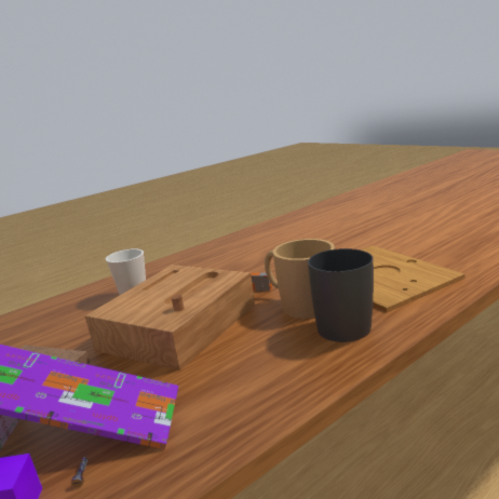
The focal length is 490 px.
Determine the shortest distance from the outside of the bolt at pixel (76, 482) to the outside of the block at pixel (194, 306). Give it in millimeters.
172
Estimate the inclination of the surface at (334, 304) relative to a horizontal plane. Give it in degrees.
87
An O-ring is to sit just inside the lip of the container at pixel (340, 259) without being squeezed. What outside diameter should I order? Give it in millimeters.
82
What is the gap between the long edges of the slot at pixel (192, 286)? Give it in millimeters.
28
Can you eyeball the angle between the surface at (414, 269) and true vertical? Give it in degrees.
89
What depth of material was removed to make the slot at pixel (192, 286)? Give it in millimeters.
9
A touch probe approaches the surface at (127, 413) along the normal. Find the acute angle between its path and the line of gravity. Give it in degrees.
23
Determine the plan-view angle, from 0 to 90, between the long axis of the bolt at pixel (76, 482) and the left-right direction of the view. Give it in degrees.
86
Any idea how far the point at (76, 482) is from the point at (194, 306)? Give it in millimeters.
278
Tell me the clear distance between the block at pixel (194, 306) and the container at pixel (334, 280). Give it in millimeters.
121
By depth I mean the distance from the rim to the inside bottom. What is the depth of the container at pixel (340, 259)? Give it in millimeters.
98
